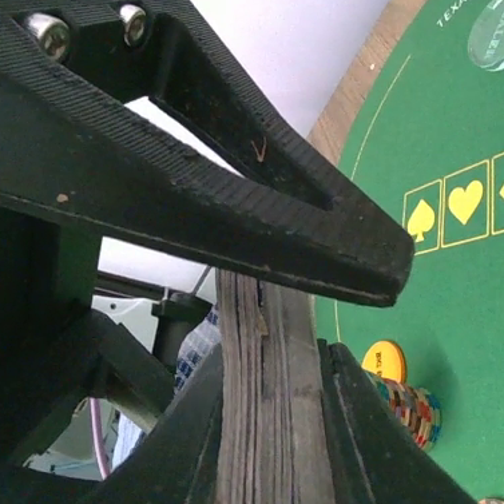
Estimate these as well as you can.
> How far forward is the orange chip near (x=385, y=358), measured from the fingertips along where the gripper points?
222mm
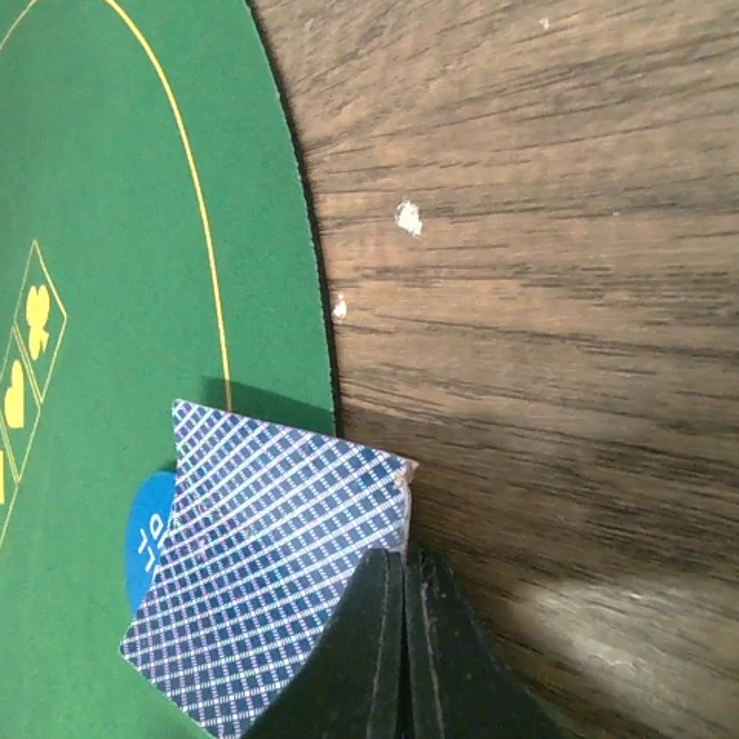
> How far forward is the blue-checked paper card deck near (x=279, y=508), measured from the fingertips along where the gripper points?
21mm
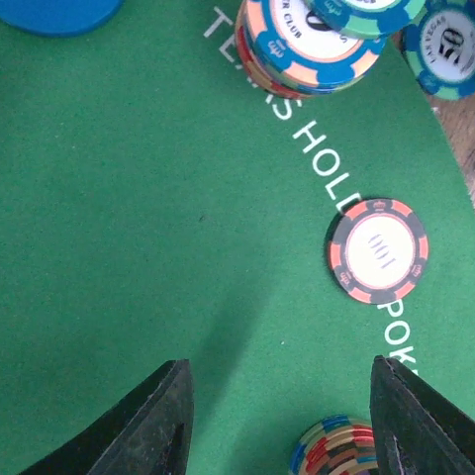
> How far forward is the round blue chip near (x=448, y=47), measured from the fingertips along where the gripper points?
96mm
